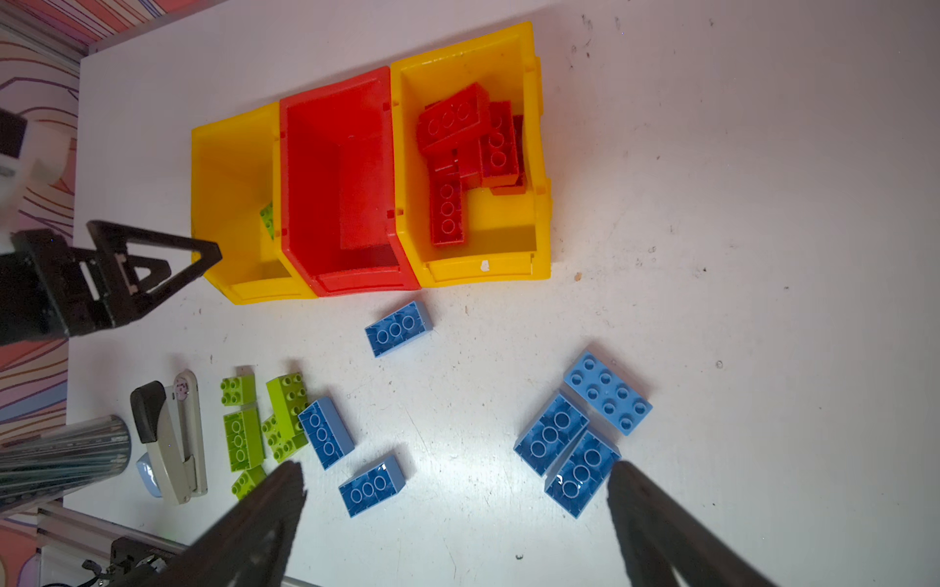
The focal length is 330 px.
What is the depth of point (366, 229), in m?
0.37
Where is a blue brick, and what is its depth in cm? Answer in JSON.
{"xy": [599, 386], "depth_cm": 27.6}
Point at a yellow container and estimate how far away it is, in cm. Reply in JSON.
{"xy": [510, 255], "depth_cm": 27.8}
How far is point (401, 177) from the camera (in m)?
0.27
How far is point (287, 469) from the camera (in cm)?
8.8
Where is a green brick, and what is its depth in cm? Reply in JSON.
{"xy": [243, 435], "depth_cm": 40.1}
